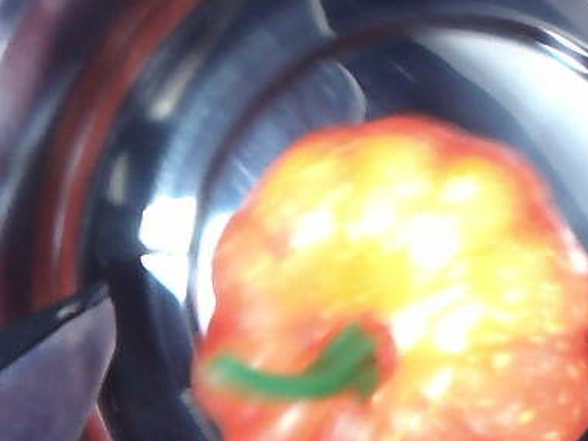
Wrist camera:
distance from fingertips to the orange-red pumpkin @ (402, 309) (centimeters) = 2.4
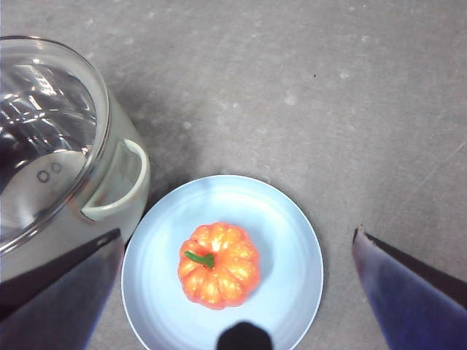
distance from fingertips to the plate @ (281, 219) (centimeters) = 23.9
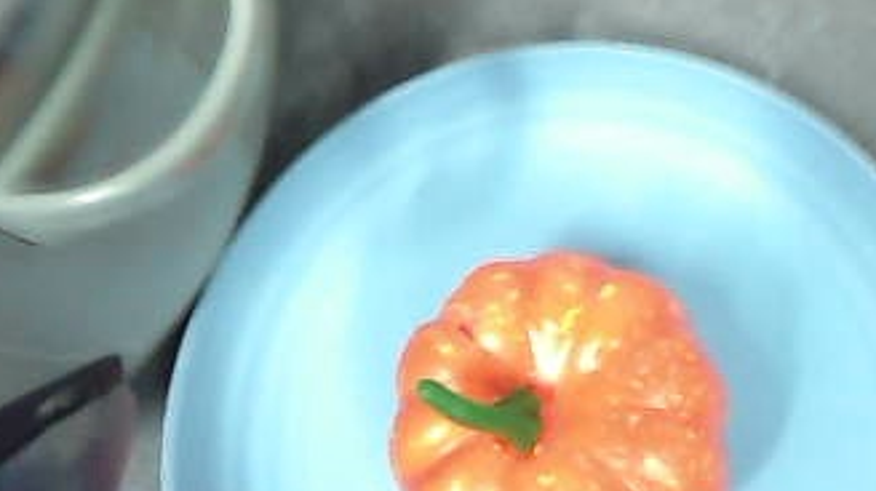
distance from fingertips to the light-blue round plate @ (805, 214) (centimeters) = 20.0
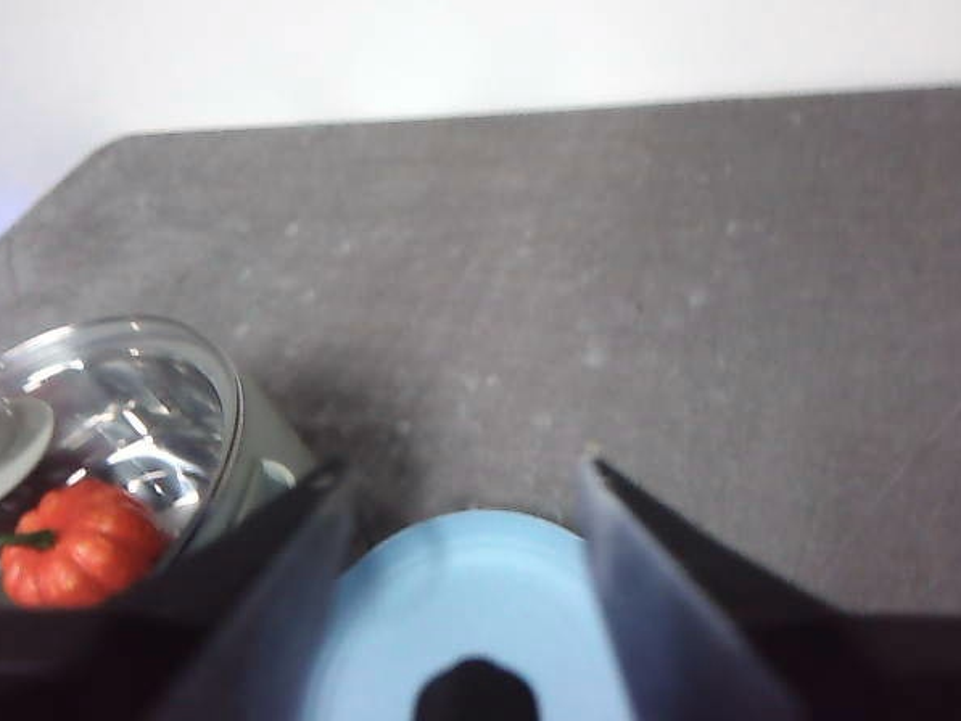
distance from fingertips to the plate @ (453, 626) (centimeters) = 30.8
